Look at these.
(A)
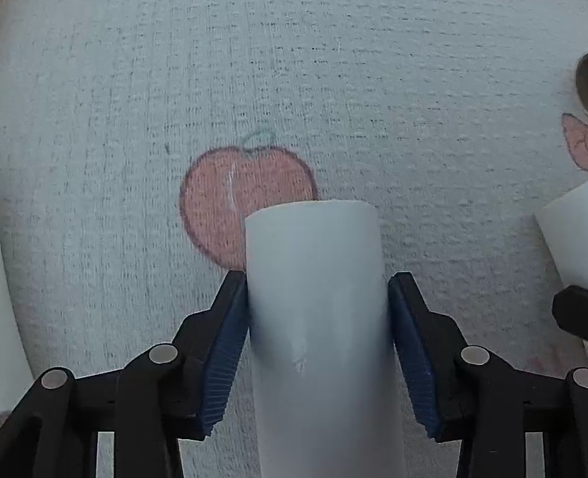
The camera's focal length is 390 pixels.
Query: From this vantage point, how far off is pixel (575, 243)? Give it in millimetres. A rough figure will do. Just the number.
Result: 131
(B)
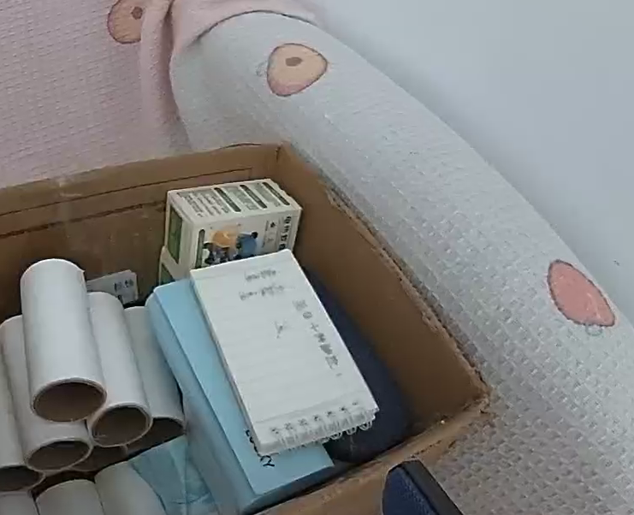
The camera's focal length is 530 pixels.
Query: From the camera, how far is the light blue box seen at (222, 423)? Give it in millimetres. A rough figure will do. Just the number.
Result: 262
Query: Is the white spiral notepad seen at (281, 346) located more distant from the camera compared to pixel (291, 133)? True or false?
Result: False
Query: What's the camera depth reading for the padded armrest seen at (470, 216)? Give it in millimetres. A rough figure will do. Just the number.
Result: 303
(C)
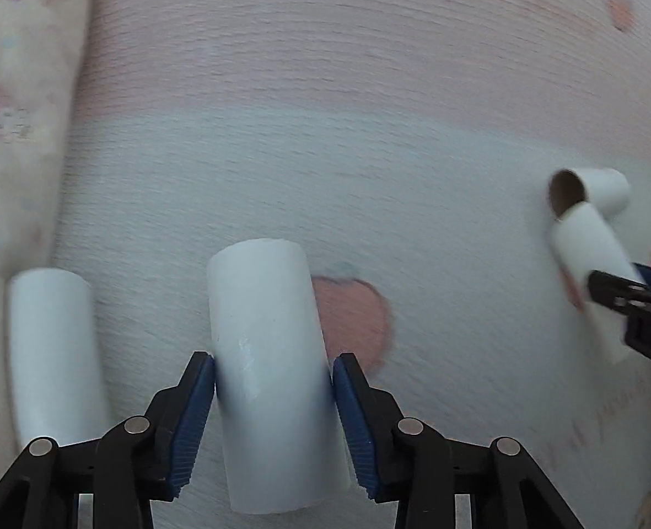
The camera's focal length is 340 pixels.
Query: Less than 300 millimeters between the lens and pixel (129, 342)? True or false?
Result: True
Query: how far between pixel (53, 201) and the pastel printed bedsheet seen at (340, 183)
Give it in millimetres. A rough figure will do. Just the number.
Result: 169
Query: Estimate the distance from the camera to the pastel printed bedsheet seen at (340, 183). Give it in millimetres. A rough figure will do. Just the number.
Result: 188
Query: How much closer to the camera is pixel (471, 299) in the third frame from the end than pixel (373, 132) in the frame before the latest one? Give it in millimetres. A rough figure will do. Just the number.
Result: 202
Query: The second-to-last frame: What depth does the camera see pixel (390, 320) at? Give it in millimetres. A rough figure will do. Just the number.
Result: 317
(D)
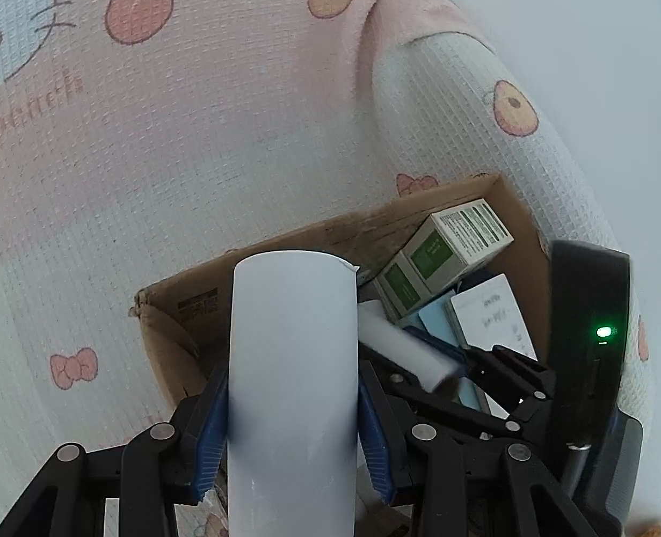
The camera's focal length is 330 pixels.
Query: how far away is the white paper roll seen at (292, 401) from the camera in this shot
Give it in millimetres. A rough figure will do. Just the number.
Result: 87
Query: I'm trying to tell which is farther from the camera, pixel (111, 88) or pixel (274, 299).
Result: pixel (111, 88)
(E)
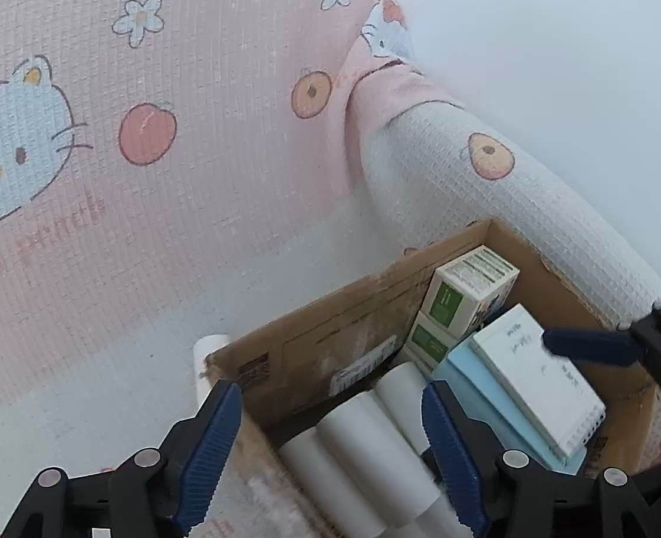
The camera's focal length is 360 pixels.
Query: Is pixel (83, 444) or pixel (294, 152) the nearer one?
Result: pixel (83, 444)
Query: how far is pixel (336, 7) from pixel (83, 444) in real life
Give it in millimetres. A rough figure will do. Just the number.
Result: 563
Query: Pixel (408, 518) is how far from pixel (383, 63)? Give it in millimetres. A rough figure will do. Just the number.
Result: 455
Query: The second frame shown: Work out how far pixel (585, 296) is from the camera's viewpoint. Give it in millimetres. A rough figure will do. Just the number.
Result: 278
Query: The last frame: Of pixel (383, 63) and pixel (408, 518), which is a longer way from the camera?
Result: pixel (383, 63)
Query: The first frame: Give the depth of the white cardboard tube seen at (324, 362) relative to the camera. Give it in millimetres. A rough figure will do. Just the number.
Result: 99
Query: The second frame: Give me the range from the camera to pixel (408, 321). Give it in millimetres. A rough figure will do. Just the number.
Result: 306
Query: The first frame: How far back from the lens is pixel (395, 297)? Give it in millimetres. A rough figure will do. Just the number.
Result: 106
